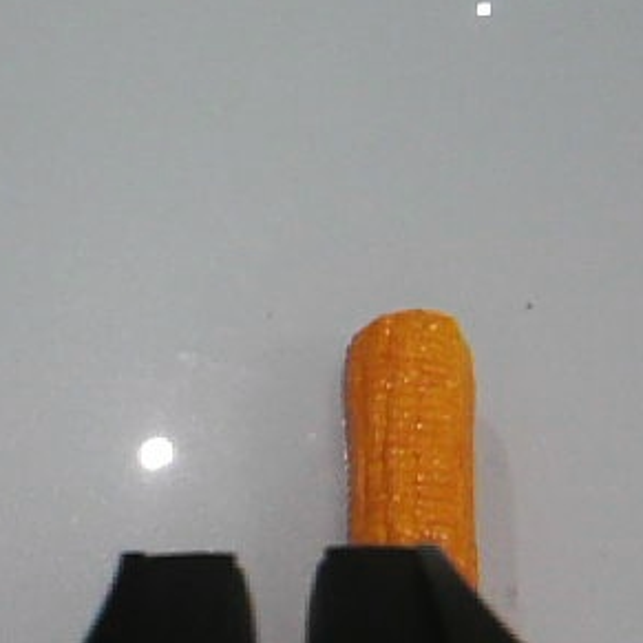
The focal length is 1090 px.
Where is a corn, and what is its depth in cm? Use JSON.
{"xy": [416, 425], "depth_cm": 33.6}
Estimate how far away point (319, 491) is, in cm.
37.7
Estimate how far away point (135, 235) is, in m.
0.46
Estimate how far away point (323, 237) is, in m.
0.45
